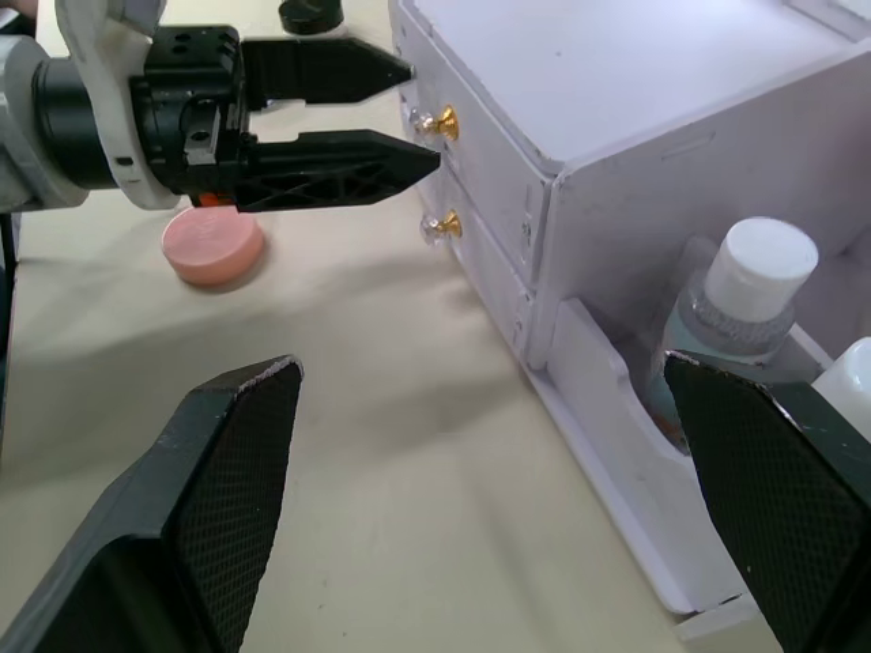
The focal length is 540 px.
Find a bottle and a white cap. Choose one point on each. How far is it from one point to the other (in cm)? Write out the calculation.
Bottle: at (732, 313), depth: about 14.6 cm
White cap: at (766, 257), depth: about 13.5 cm
Gap in the image plane: about 1.4 cm
Depth gap = 14.6 - 13.5 = 1.1 cm
Straight-line distance = sqrt(gap in the image plane^2 + depth gap^2) = sqrt(1.4^2 + 1.1^2) = 1.8 cm
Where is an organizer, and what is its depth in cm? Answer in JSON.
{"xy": [630, 128], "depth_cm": 15.0}
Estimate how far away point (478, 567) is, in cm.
19.9
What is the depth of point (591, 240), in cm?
17.5
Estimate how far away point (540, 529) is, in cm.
20.5
